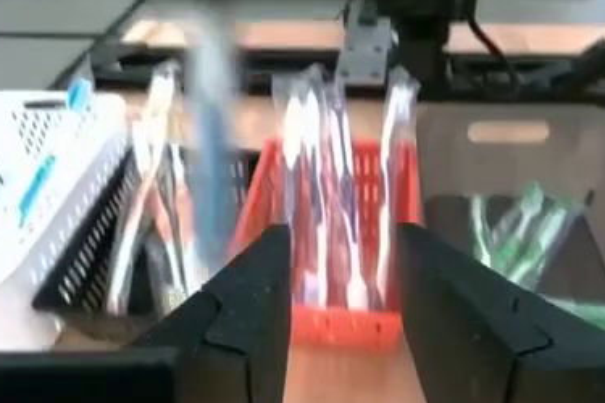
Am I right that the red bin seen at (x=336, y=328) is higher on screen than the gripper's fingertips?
No.
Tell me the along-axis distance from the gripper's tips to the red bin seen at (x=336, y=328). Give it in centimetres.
Roughly 15.0 centimetres.
